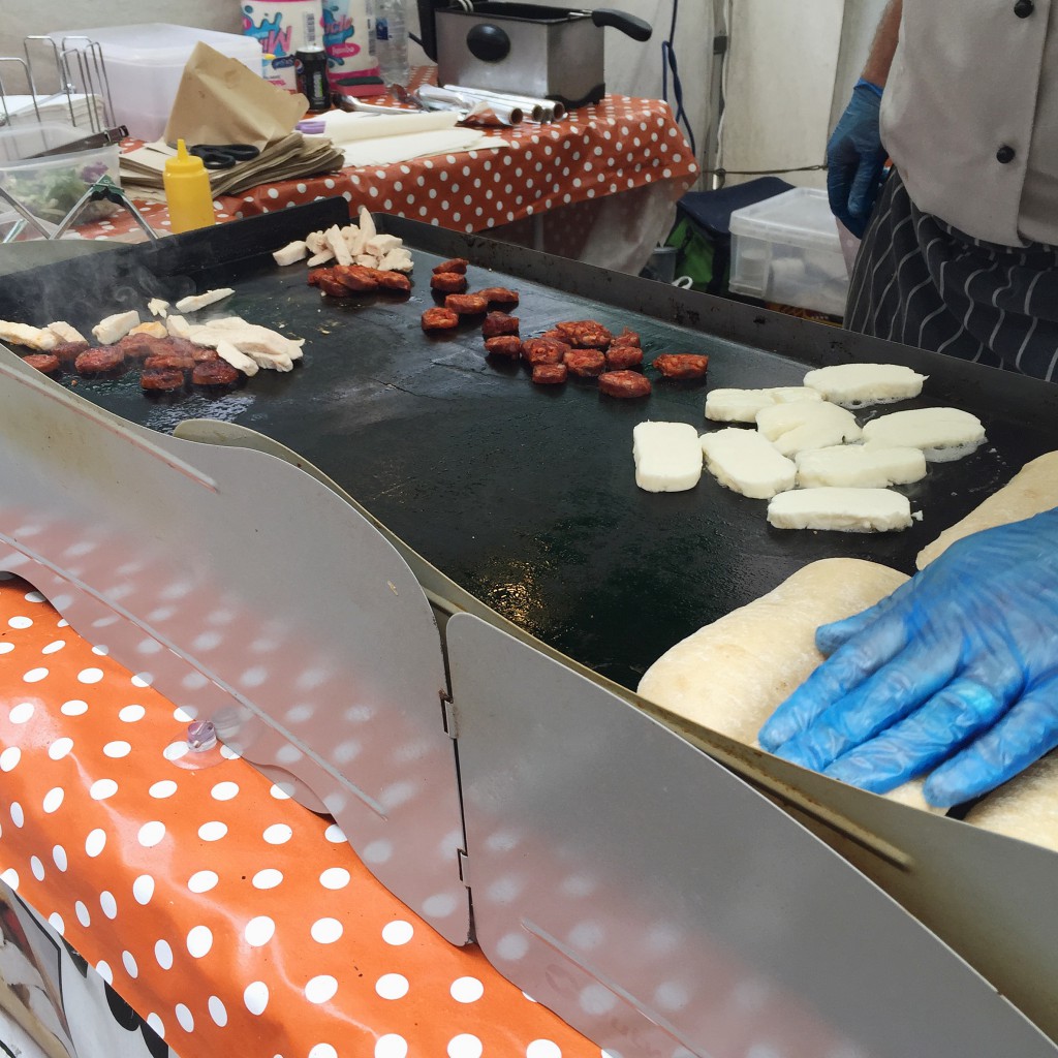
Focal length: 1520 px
Query: dist the brown paper bag at (229, 103) to the plastic storage box at (153, 67) (metres)? Number only.
Result: 0.21
